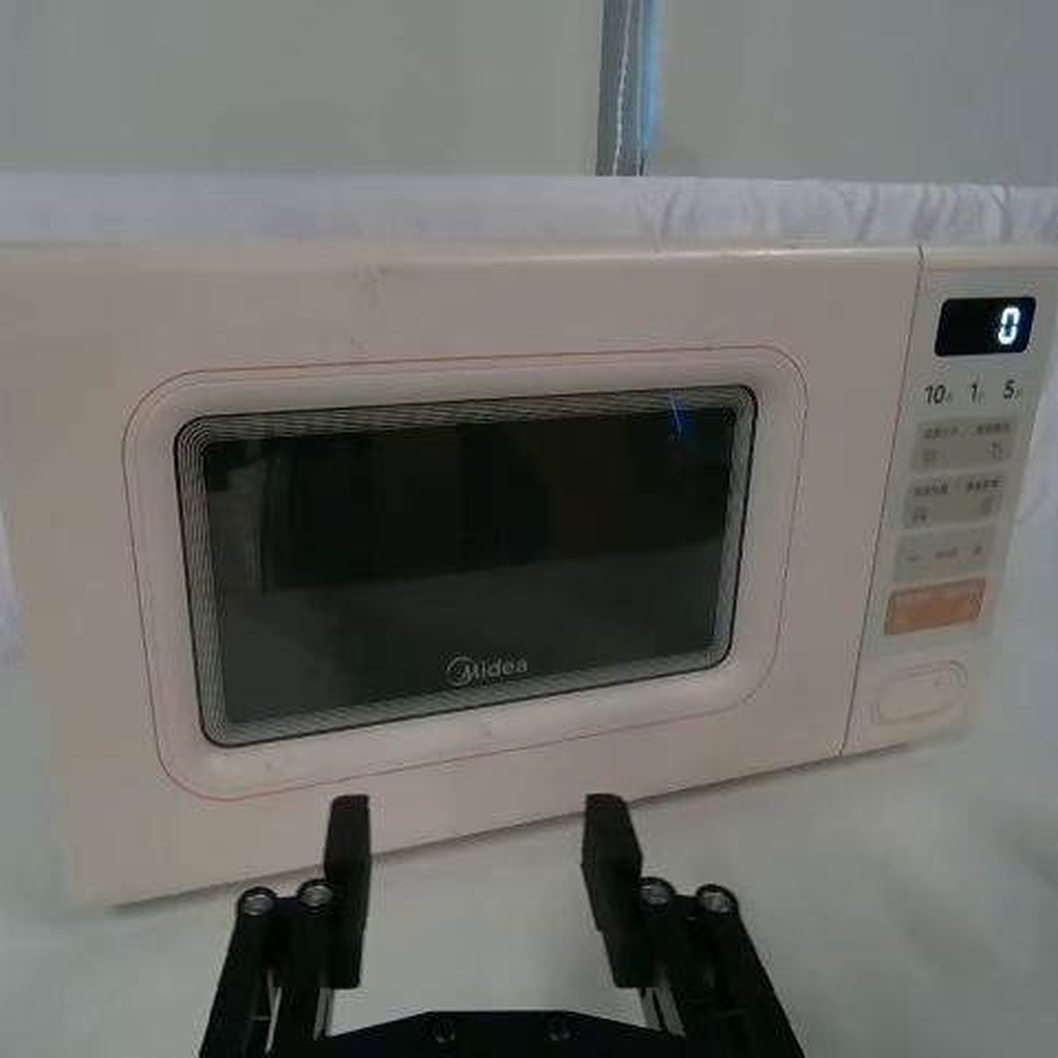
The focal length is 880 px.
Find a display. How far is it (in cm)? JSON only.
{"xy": [977, 325], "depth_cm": 36.9}
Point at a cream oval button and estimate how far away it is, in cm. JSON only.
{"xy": [922, 693], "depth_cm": 42.5}
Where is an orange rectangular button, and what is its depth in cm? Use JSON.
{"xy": [942, 605], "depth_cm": 41.0}
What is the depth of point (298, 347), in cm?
28.3
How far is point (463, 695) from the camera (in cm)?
35.2
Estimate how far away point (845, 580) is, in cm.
38.7
